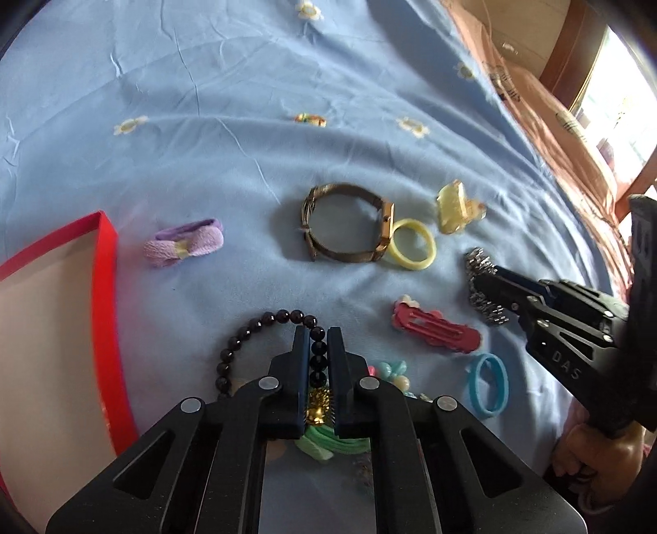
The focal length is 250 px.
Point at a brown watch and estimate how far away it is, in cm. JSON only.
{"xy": [386, 208], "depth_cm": 15.4}
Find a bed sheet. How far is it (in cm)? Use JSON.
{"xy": [215, 80], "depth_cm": 23.2}
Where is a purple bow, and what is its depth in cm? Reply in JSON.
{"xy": [201, 238], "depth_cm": 12.4}
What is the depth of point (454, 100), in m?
0.349
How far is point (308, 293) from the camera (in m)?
0.141
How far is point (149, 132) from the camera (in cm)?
18.3
